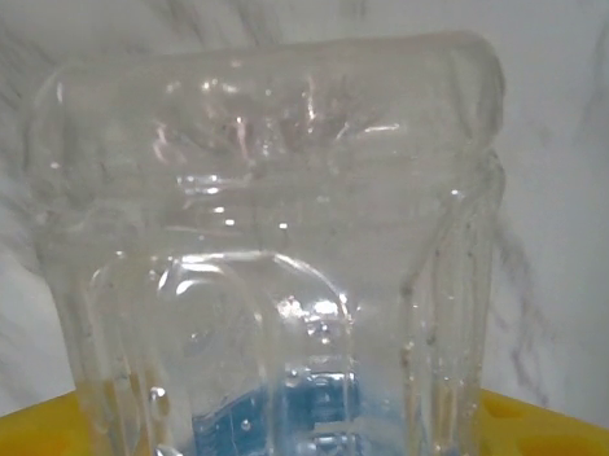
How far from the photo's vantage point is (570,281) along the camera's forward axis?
23.6 centimetres

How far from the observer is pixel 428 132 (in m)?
0.237

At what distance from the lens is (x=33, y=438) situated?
2.81 inches

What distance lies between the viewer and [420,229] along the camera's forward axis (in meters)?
0.234

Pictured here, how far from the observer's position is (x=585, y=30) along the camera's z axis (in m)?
0.239

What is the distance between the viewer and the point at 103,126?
22.9 cm

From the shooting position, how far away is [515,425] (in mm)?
75

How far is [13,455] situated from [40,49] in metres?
0.208

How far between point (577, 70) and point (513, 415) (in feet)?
0.696

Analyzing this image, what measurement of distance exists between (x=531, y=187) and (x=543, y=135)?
25mm

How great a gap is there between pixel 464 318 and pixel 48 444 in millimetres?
195

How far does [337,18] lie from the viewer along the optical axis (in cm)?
23.4

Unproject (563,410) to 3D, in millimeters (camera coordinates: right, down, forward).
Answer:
(117, 83, 234)

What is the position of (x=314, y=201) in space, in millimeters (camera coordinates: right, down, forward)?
(4, -12, 234)

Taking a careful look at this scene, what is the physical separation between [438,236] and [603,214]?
0.255ft

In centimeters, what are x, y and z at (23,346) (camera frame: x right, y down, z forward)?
(-12.5, 5.3, 22.5)

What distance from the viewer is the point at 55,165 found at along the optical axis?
0.227m

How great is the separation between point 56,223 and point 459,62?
0.655ft
